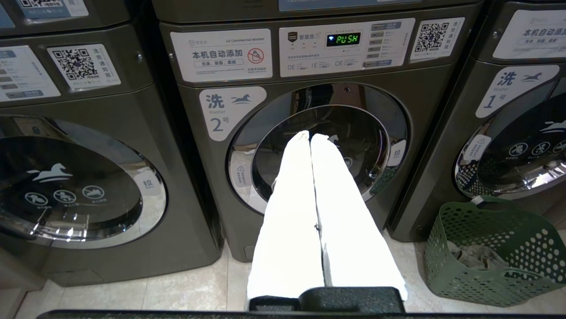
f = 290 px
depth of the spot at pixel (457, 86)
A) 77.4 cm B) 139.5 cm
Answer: A
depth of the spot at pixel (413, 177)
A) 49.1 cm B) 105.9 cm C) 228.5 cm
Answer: B
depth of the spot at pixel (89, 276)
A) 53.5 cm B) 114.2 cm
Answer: B
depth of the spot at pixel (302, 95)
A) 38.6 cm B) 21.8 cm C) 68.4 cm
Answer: C
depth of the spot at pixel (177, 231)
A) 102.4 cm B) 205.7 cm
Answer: A
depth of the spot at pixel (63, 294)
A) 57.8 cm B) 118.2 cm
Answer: B
